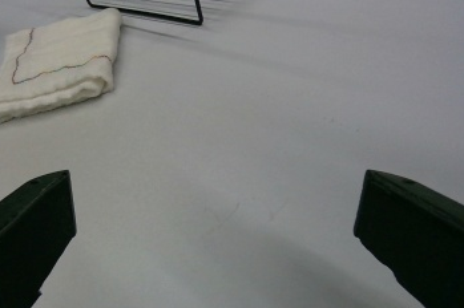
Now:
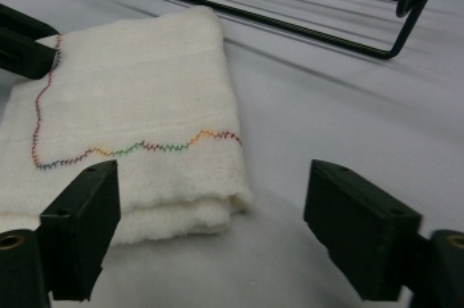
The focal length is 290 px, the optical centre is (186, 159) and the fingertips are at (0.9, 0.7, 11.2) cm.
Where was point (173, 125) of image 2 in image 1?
[81, 57]
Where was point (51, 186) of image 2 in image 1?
[20, 90]
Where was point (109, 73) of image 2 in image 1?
[56, 41]
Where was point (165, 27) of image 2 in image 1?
[89, 19]
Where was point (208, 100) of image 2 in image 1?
[99, 45]
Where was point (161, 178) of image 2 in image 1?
[71, 76]
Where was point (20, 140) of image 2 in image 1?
[7, 75]
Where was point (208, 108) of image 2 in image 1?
[98, 48]
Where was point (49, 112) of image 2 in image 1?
[23, 61]
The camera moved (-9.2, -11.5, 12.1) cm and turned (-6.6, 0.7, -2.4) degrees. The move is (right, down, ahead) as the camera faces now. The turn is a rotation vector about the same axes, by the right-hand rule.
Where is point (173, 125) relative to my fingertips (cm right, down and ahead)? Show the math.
Same point in image 1: (81, 57)
Lens distortion: small
With the camera's turn undone = (81, 57) rotated by (6.6, -0.7, 2.4) degrees = (77, 12)
Parallax in y = 12 − 125 = -113 px
Pixels from centre = 12 − 159 = -147 px
Depth = (focal length × move down − pixels from centre × move ahead) ÷ parallax = (290 × (-11.5) − (-147) × 12.1) ÷ (-113) = (-3335 − (-1778.7)) ÷ (-113) = -1556.3 ÷ (-113) = 13.8 cm
Right of the camera = (x − centre x) × depth ÷ focal length = (173 − 186) × 13.8 ÷ 290 = -0.6 cm
Down from the camera = (y − centre y) × depth ÷ focal length = (125 − 159) × 13.8 ÷ 290 = -1.6 cm
Offset = (right, down, depth) − fingertips = (-0.6, -1.6, 13.8) − (0.9, 0.7, 11.2) = (-1.5, -2.3, 2.6) cm
Would the fingertips close on that exact spot? no
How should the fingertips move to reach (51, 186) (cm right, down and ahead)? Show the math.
Same point in image 1: (20, 90)
Lens distortion: small
With the camera's turn undone = (20, 90) rotated by (6.6, -0.7, 2.4) degrees = (13, 45)
Parallax in y = 45 − 186 = -141 px
Pixels from centre = 45 − 159 = -114 px
Depth = (focal length × move down − pixels from centre × move ahead) ÷ parallax = (290 × (-11.5) − (-114) × 12.1) ÷ (-141) = (-3335 − (-1379.4)) ÷ (-141) = -1955.6 ÷ (-141) = 13.9 cm
Right of the camera = (x − centre x) × depth ÷ focal length = (51 − 186) × 13.9 ÷ 290 = -6.5 cm
Down from the camera = (y − centre y) × depth ÷ focal length = (186 − 159) × 13.9 ÷ 290 = 1.3 cm
Offset = (right, down, depth) − fingertips = (-6.5, 1.3, 13.9) − (0.9, 0.7, 11.2) = (-7.4, 0.6, 2.7) cm
Would the fingertips close on that exact spot? no
